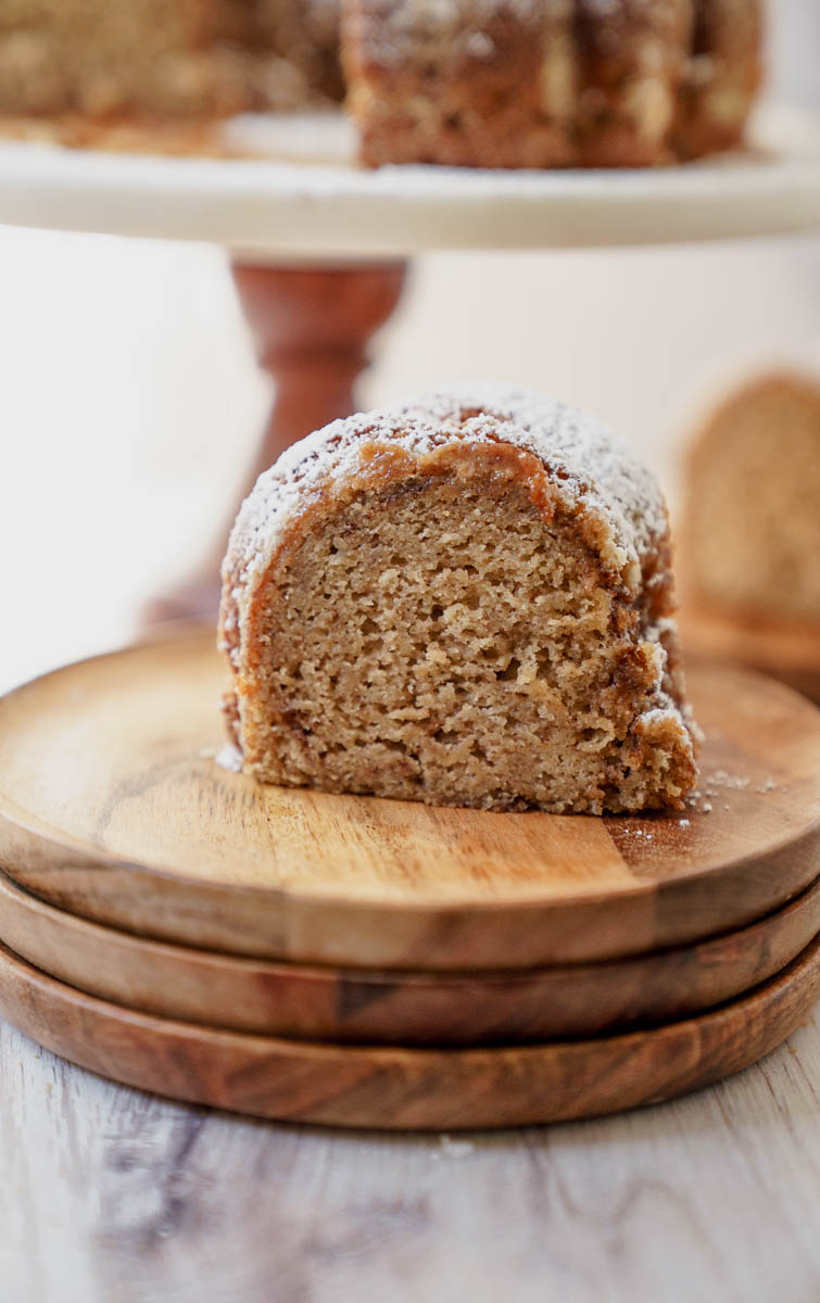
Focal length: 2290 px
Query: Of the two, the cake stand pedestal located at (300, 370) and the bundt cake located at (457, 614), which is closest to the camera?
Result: The bundt cake.
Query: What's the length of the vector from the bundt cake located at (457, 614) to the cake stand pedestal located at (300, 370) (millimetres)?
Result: 191mm.
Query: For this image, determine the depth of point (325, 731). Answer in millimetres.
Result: 451mm.
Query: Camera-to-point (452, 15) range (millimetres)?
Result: 515mm.
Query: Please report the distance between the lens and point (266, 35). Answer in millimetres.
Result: 651mm.
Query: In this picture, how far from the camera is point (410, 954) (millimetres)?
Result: 395mm.
